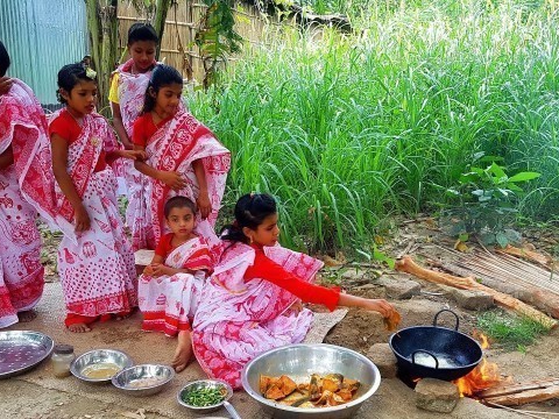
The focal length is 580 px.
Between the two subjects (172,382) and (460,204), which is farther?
(460,204)

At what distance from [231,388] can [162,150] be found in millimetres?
1563

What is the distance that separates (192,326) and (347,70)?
12.8 feet

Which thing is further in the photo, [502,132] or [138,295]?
[502,132]

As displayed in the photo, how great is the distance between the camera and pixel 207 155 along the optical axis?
11.9 feet

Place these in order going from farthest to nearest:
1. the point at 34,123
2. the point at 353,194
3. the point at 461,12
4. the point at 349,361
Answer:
the point at 461,12, the point at 353,194, the point at 34,123, the point at 349,361

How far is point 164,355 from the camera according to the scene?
3.24m

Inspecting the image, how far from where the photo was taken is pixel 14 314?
3.58 metres

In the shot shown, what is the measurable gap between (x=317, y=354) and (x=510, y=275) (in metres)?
1.91

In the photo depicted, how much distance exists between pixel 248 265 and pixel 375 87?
3.35 m

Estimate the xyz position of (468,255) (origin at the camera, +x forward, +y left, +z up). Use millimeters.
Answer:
(4487, -1450, -353)

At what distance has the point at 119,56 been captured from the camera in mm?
6569

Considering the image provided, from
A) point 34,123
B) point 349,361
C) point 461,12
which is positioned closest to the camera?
point 349,361

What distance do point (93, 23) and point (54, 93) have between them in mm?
2425

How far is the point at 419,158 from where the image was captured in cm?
511

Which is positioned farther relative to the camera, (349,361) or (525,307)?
(525,307)

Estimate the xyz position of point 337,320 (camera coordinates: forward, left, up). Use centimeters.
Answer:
(351, -35, -67)

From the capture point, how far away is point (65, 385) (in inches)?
115

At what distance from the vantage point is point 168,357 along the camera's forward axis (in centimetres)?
321

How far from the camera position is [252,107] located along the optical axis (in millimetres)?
5432

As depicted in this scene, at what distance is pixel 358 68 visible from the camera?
6218mm

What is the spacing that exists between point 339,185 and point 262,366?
1.98 meters

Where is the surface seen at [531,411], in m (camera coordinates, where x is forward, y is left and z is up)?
(2.86, -1.23, -0.98)
